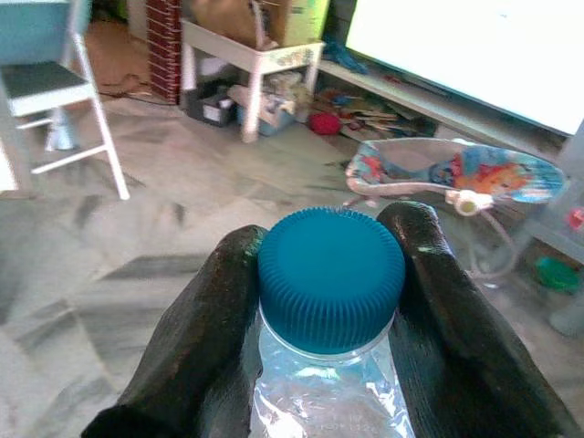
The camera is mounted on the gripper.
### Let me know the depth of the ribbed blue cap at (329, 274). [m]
about 0.072 metres

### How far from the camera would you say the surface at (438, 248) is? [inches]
about 2.9 inches

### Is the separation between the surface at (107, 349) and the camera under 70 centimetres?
no

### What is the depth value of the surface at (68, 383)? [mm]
about 778 millimetres

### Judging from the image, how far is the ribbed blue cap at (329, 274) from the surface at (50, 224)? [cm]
about 121.5 centimetres

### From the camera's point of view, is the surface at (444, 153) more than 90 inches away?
no

